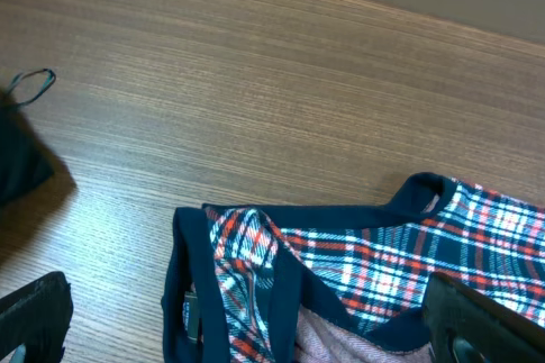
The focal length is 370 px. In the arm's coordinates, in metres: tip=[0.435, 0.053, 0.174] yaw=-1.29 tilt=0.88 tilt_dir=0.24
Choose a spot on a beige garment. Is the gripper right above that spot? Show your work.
Beige garment: pixel (325, 345)
Spot straight below the gripper: (238, 312)
Offset right in the image ≈ 0.059 m
Offset up in the image ≈ -0.020 m
Image right, in the arm's axes = (cos(yaw), sin(yaw)) = (cos(-1.29), sin(-1.29)) = (0.277, -0.961)
Image up, in the arm's axes = (-sin(yaw), cos(yaw)) = (0.961, 0.277)
Move = offset right · image right + offset up · image up = 0.059 · (0.277, -0.961) + (-0.020) · (0.961, 0.277) = (-0.003, -0.062) m
Target = tip + move = (0.435, 0.053) + (-0.003, -0.062) = (0.432, -0.009) m
Distance to move = √((-0.003)² + (-0.062)²) = 0.062 m
Lined up (within 0.02 m)? 0.062 ≥ 0.02, so no
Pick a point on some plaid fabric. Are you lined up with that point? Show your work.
Plaid fabric: pixel (525, 252)
Spot straight below the gripper: (238, 312)
Offset right in the image ≈ 0.225 m
Offset up in the image ≈ 0.045 m
Image right, in the arm's axes = (cos(yaw), sin(yaw)) = (cos(-1.29), sin(-1.29)) = (0.277, -0.961)
Image up, in the arm's axes = (-sin(yaw), cos(yaw)) = (0.961, 0.277)
Move = offset right · image right + offset up · image up = 0.225 · (0.277, -0.961) + 0.045 · (0.961, 0.277) = (0.106, -0.204) m
Target = tip + move = (0.435, 0.053) + (0.106, -0.204) = (0.541, -0.151) m
Distance to move = √(0.106² + (-0.204)²) = 0.230 m
Lined up (within 0.02 m)? 0.230 ≥ 0.02, so no
